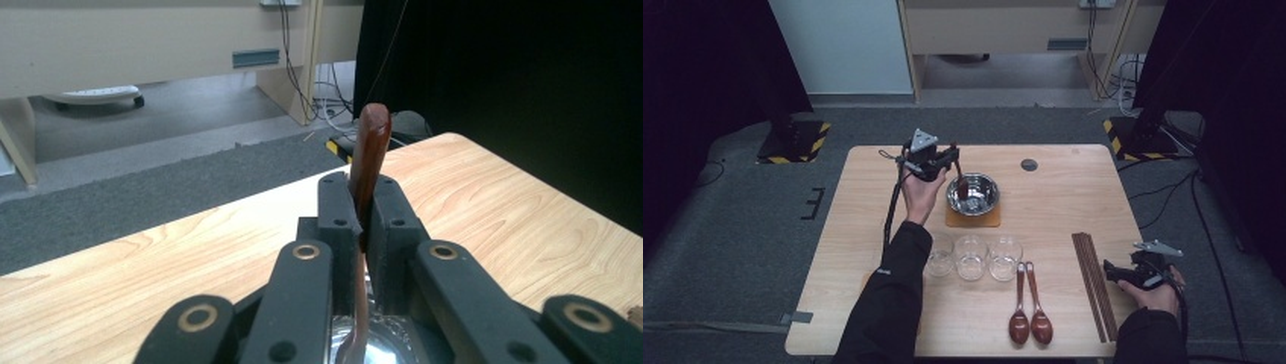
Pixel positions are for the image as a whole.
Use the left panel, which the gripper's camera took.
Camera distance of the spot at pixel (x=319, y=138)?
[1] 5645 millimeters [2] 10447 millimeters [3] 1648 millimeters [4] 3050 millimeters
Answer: 3
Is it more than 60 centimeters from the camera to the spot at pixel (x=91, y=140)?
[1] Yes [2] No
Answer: 1
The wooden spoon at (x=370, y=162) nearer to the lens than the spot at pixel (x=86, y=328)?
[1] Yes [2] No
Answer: 1
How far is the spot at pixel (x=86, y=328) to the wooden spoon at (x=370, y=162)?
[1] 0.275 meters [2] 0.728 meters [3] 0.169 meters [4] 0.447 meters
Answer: 1
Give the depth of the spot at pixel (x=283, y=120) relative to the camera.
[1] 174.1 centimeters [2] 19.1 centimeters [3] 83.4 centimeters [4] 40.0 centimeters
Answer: 1
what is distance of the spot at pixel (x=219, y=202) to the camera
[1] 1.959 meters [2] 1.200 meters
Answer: 2
